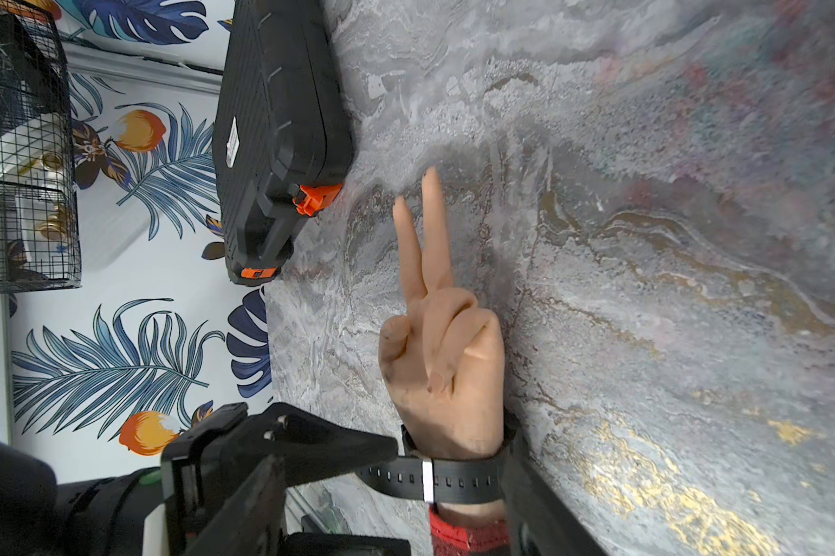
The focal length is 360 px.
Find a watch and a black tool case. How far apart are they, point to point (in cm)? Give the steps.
Watch: at (409, 477), depth ~ 20.1 cm
Black tool case: at (283, 146), depth ~ 34.5 cm
Offset in the image plane ~ 24.6 cm
Depth offset = 34.5 - 20.1 = 14.4 cm
Total distance = sqrt(offset in the image plane**2 + depth offset**2) = sqrt(24.6**2 + 14.4**2) = 28.5 cm
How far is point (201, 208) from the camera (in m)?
0.726
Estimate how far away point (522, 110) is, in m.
0.216
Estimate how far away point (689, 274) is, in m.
0.154
